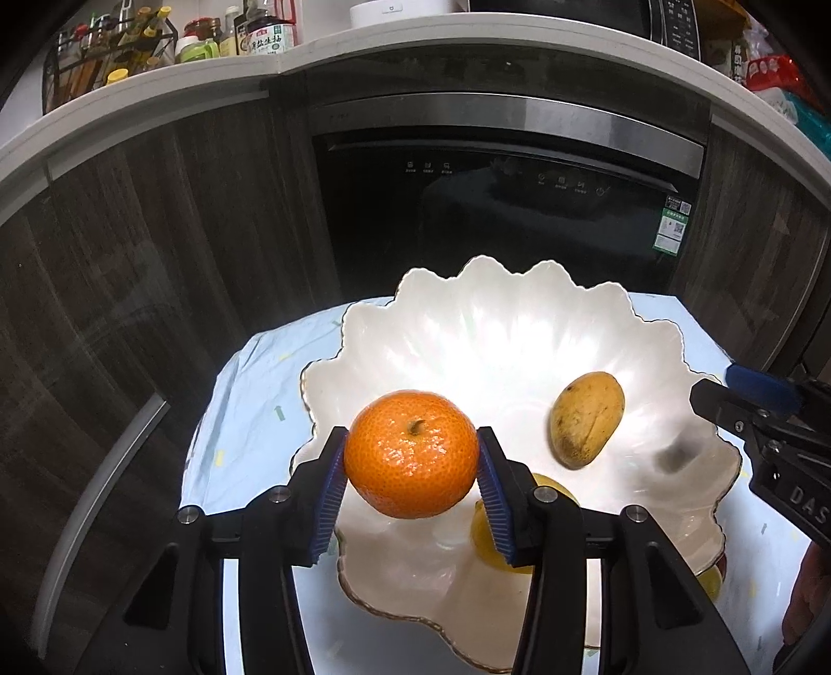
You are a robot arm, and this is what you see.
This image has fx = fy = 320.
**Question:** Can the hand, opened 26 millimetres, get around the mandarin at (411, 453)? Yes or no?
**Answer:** no

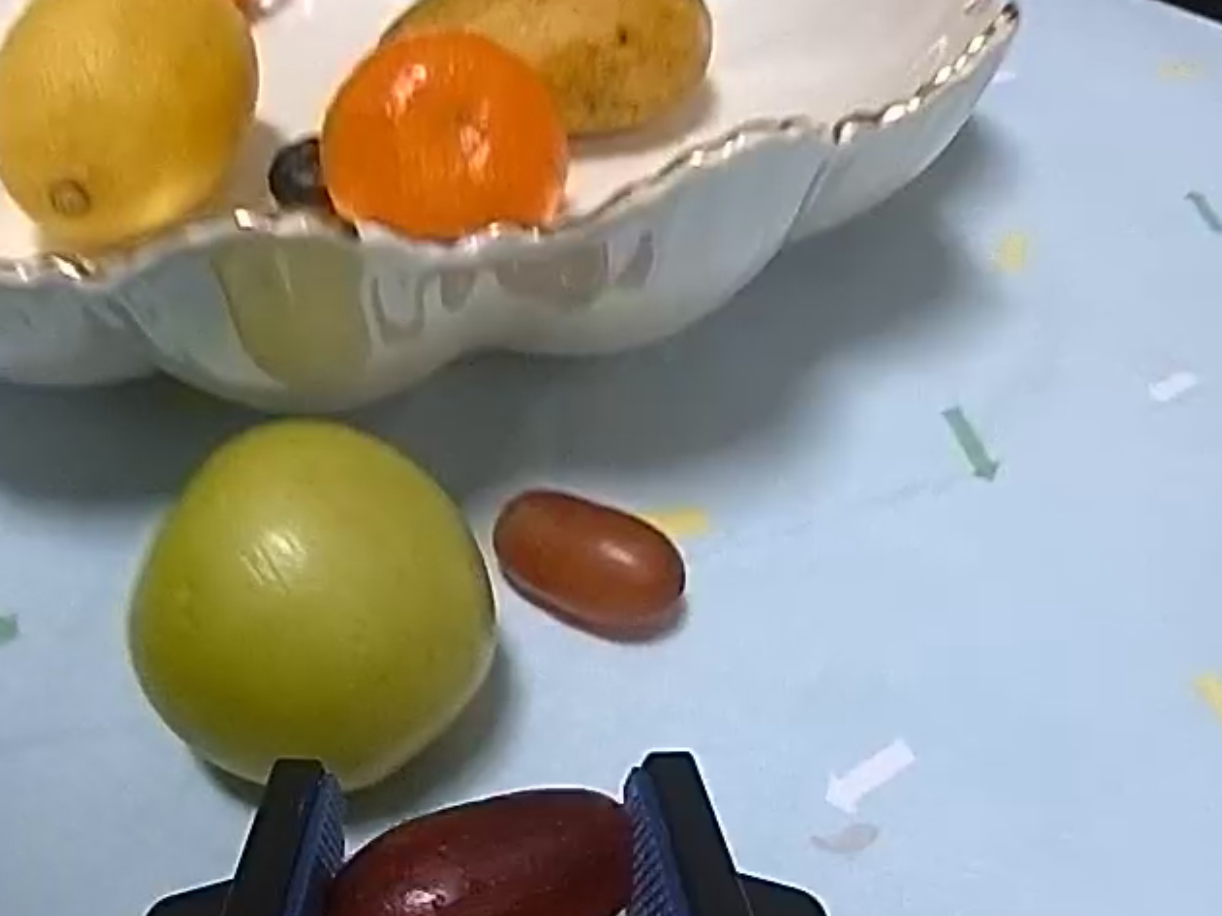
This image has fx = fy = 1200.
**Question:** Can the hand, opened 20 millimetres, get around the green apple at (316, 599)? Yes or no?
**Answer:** no

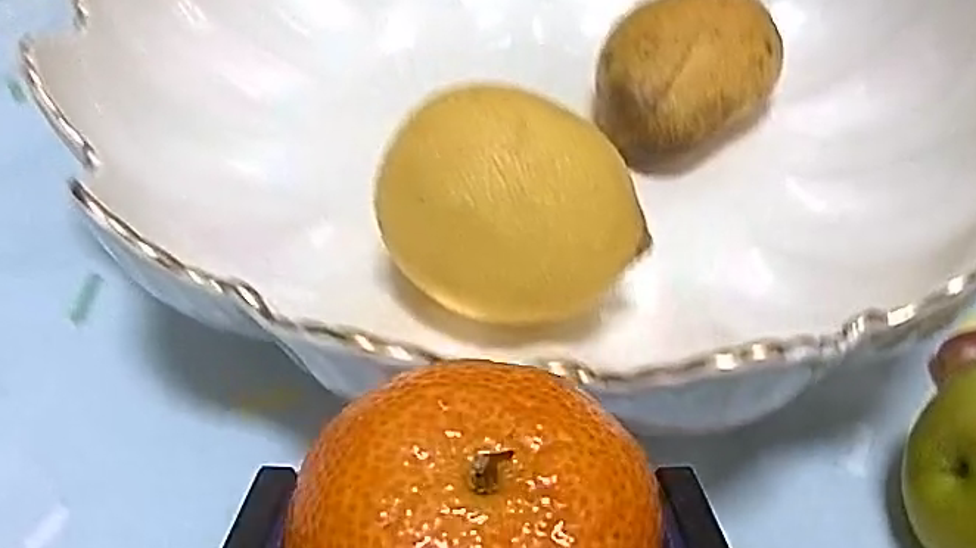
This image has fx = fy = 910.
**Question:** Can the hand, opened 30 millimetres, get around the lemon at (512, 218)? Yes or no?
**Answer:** no

